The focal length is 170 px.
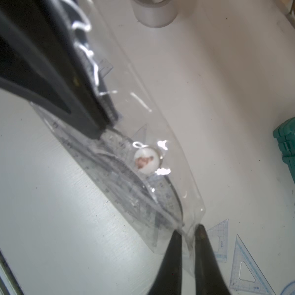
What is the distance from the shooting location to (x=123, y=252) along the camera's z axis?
0.322 metres

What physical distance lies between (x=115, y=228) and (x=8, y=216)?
0.635ft

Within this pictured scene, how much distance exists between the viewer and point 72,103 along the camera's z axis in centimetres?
8.2

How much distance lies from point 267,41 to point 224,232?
383mm

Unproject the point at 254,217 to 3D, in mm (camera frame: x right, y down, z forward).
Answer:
(203, 125, 279)

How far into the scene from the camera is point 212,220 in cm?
29.4

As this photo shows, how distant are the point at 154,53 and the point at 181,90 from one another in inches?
3.66

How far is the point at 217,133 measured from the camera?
12.07 inches

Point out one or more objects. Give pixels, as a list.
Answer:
- white snap (147, 159)

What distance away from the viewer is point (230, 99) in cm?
30.8

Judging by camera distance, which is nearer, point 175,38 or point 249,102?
point 249,102

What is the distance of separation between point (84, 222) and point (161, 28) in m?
0.394

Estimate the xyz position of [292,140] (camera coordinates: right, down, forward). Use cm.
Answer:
(24.6, -1.1, 23.3)

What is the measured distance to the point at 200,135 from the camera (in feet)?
1.027

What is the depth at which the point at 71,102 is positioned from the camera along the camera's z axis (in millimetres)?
81

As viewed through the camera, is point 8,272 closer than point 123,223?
No

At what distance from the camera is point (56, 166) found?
1.189 feet

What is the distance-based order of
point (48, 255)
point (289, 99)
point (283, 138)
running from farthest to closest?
1. point (48, 255)
2. point (289, 99)
3. point (283, 138)
